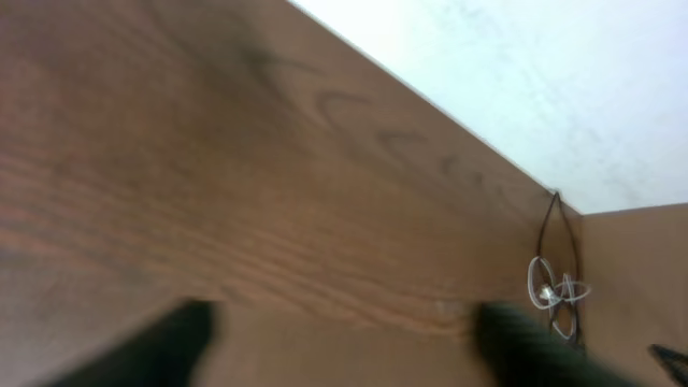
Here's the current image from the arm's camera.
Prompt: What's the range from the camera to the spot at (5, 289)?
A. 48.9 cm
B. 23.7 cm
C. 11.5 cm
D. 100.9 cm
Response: B. 23.7 cm

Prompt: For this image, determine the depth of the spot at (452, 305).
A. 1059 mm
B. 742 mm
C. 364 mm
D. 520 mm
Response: D. 520 mm

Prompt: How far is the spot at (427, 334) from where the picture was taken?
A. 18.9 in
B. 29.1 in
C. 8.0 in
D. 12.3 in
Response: A. 18.9 in

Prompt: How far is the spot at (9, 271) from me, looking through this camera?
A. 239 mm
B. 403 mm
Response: A. 239 mm

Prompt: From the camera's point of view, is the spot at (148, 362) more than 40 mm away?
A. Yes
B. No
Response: A. Yes

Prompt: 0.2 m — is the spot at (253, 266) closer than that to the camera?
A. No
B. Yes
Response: A. No

